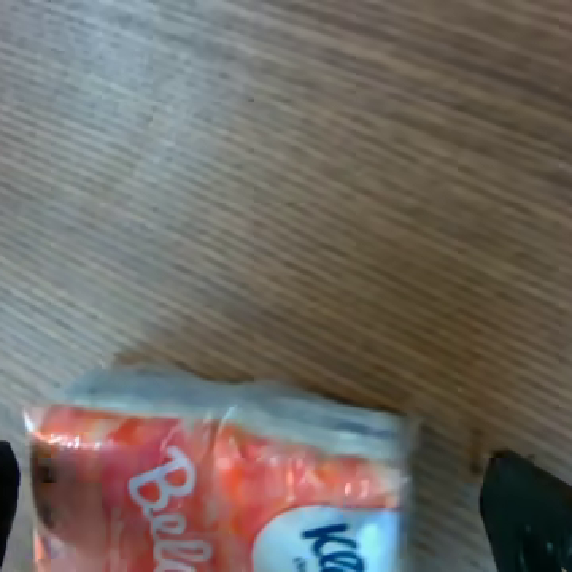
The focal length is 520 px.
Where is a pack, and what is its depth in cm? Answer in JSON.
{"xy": [224, 479], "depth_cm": 8.5}
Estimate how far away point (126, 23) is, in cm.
11.1
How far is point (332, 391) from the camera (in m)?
0.11
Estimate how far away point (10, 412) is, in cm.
13.7
